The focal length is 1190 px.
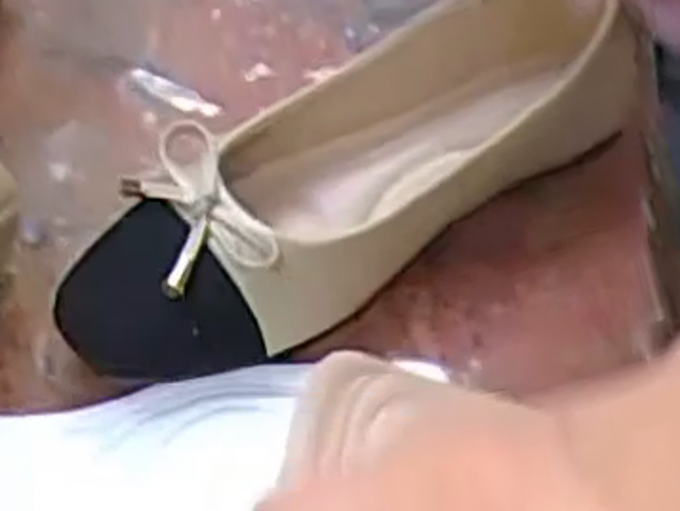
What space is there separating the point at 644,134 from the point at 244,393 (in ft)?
0.673

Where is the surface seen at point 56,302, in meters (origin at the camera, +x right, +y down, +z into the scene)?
(-0.099, 0.016, 0.415)

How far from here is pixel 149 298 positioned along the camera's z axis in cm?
41.2

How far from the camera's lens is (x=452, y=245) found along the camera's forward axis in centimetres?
43.3

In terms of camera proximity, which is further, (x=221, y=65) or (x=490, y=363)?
(x=221, y=65)

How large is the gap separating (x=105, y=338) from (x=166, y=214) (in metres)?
0.048

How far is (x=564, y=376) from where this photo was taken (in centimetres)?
42.0

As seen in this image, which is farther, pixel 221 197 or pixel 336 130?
pixel 336 130

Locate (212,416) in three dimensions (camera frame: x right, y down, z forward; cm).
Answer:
(-4.3, 5.4, 40.0)

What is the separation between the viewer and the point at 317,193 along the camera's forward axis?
457 millimetres

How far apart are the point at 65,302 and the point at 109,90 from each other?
0.138 meters

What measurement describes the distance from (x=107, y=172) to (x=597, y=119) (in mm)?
193

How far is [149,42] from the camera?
0.533m

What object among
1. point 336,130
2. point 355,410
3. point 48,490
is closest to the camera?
point 355,410

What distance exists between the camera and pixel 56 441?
15.30 inches

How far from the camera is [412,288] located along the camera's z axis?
428mm

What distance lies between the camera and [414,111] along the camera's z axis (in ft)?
1.550

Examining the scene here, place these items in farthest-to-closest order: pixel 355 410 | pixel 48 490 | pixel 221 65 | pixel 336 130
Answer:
pixel 221 65 > pixel 336 130 > pixel 48 490 > pixel 355 410

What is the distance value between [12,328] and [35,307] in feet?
0.037

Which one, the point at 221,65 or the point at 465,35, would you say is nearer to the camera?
the point at 465,35

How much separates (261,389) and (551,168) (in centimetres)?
14.2

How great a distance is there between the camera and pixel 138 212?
41.8 cm

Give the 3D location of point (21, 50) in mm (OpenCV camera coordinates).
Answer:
(-141, -90, 537)
